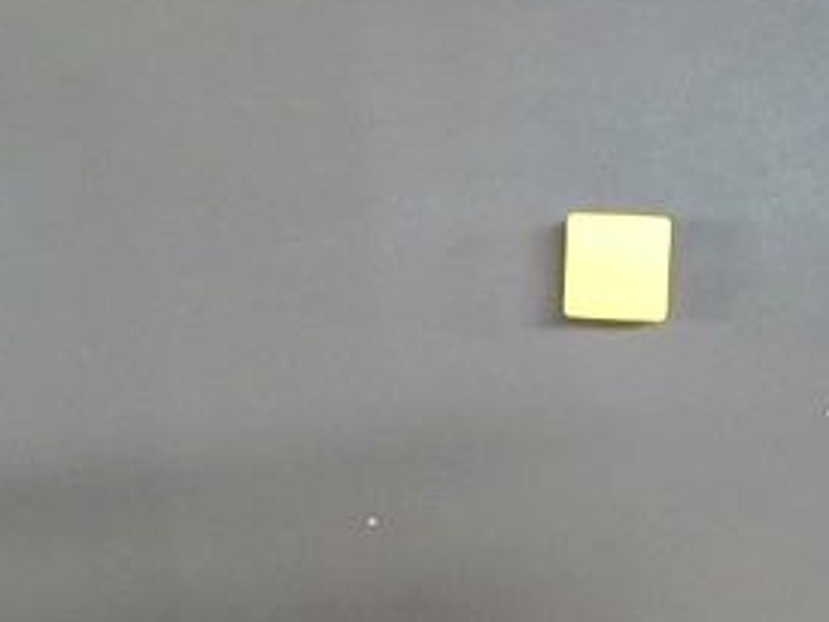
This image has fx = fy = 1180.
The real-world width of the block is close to 5 centimetres.
